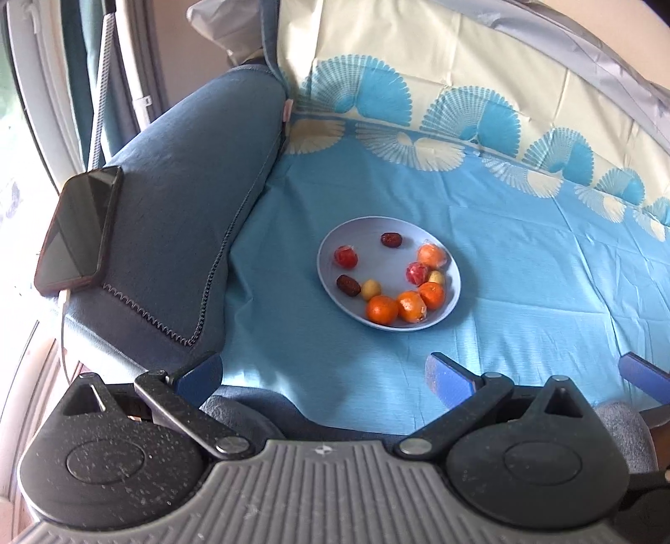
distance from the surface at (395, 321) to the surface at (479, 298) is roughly 14 centimeters
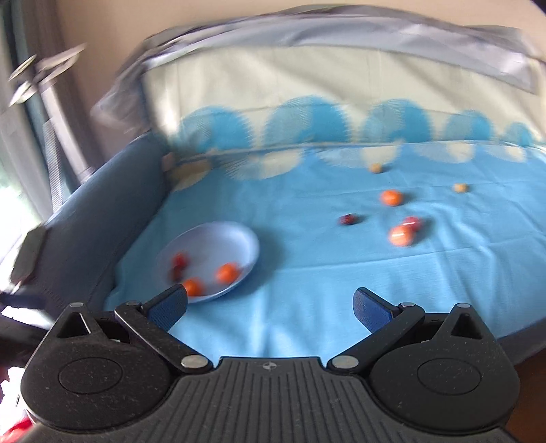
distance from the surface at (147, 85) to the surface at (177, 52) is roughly 16 centimeters
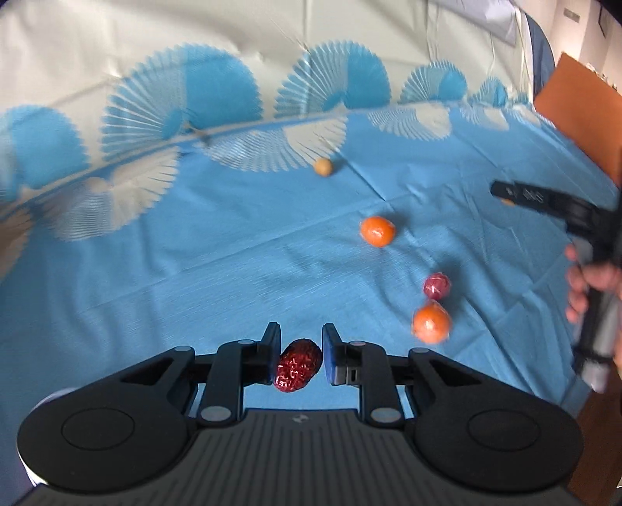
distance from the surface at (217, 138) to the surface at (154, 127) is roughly 11 centimeters
